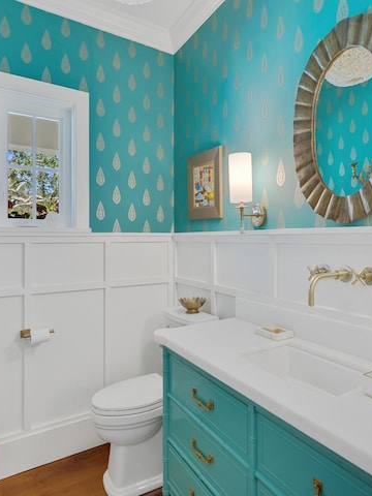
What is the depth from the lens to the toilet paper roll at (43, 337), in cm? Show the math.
Opposite edges: (29, 337), (54, 333)
Real size parallel to the image plane ≈ 14.6 cm
Apparent size = sqrt((54 - 29)^2 + (337 - 333)^2) = 25 px
Focal length ≈ 340 px
Distance from the camera = focal length * real size / apparent size = 340 * 14.6 / 25 = 198.6 cm
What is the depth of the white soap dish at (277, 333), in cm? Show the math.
Opposite edges: (255, 331), (293, 336)
Real size parallel to the image plane ≈ 17.1 cm
Apparent size = sqrt((293 - 255)^2 + (336 - 331)^2) = 38 px
Distance from the camera = focal length * real size / apparent size = 340 * 17.1 / 38 = 153.0 cm
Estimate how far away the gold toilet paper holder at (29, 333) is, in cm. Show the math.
Opposite edges: (19, 334), (54, 329)
Real size parallel to the image plane ≈ 20.6 cm
Apparent size = sqrt((54 - 19)^2 + (334 - 329)^2) = 35 px
Distance from the camera = focal length * real size / apparent size = 340 * 20.6 / 35 = 200.1 cm
